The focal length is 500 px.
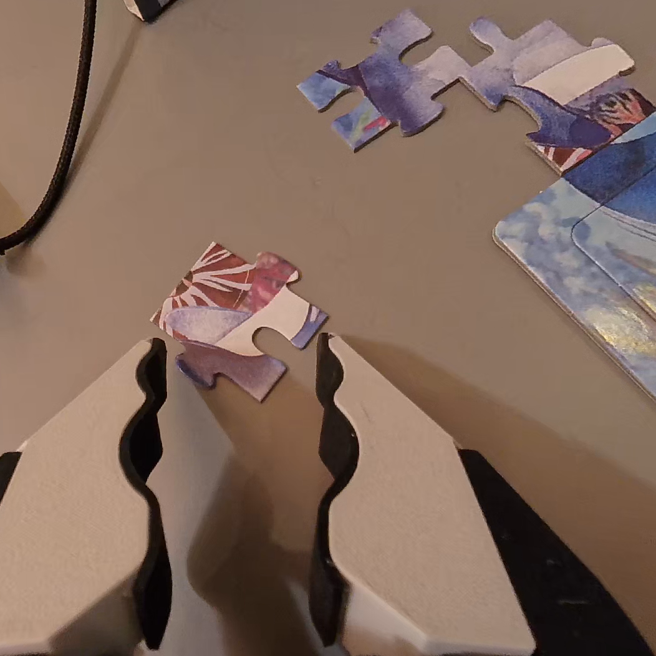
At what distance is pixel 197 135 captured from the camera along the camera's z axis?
0.608ft

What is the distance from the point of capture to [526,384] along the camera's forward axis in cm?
14.9

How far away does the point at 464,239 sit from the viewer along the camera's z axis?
6.58 inches

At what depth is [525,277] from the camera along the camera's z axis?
162 millimetres

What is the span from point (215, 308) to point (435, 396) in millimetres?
72

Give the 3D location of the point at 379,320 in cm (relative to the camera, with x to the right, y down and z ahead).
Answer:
(1.5, -0.1, 15.8)

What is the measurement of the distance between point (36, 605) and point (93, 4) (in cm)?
20.5

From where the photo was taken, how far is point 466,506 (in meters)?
0.085

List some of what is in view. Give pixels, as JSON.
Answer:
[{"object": "braided cable", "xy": [75, 115]}]

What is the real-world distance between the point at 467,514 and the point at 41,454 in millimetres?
76

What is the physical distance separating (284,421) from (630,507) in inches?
3.61

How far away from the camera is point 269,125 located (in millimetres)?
185

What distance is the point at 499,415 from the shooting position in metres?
0.146

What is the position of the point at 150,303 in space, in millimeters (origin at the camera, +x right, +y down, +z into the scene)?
(-59, -7, 162)

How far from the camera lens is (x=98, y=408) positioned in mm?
97
